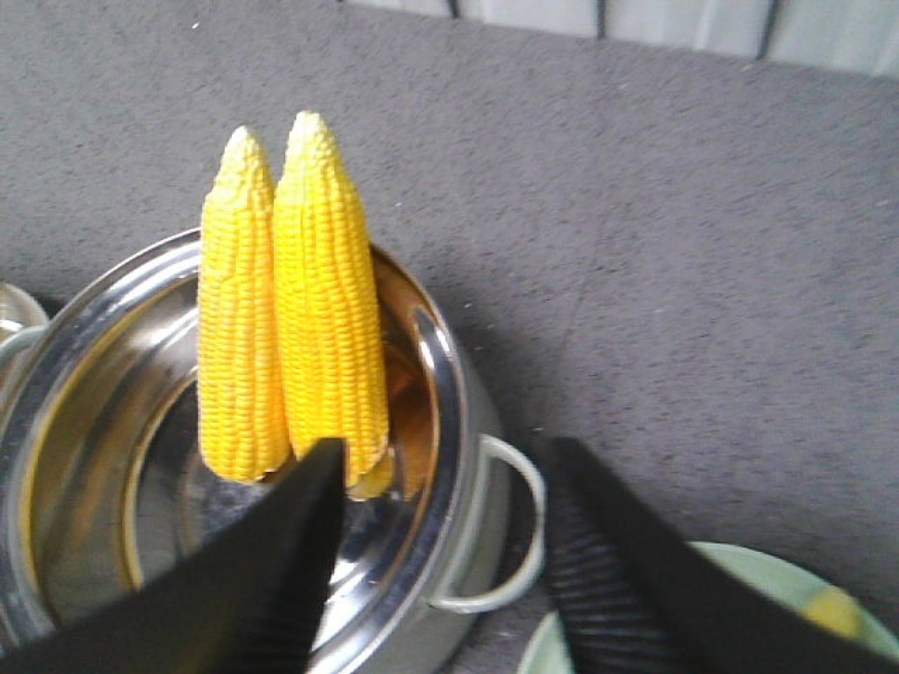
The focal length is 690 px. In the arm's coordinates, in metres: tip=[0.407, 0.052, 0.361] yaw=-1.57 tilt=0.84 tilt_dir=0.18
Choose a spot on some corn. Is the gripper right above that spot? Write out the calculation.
Corn: pixel (245, 443)
Where the gripper would land: (525, 581)
Gap right in the image ≈ -0.141 m
Gap up in the image ≈ 0.070 m
Image right, in the arm's axes = (cos(yaw), sin(yaw)) = (cos(-1.57), sin(-1.57)) = (0.001, -1.000)
Image up, in the arm's axes = (-sin(yaw), cos(yaw)) = (1.000, 0.001)
Move = gap right × image right + gap up × image up = -0.141 × (0.001, -1.000) + 0.070 × (1.000, 0.001) = (0.070, 0.141) m
New position = tip + move = (0.407, 0.052) + (0.070, 0.141) = (0.477, 0.193) m
Distance to move = √(0.070² + 0.141²) = 0.157 m
Lined up (within 0.02 m)? 0.157 ≥ 0.02, so no
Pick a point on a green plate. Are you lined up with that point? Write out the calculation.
Green plate: pixel (778, 579)
Where the gripper would land: (525, 581)
Gap right in the image ≈ 0.114 m
Gap up in the image ≈ 0.008 m
Image right, in the arm's axes = (cos(yaw), sin(yaw)) = (cos(-1.57), sin(-1.57)) = (0.001, -1.000)
Image up, in the arm's axes = (-sin(yaw), cos(yaw)) = (1.000, 0.001)
Move = gap right × image right + gap up × image up = 0.114 × (0.001, -1.000) + 0.008 × (1.000, 0.001) = (0.008, -0.114) m
New position = tip + move = (0.407, 0.052) + (0.008, -0.114) = (0.415, -0.062) m
Distance to move = √(0.008² + (-0.114)²) = 0.114 m
Lined up (within 0.02 m)? 0.114 ≥ 0.02, so no
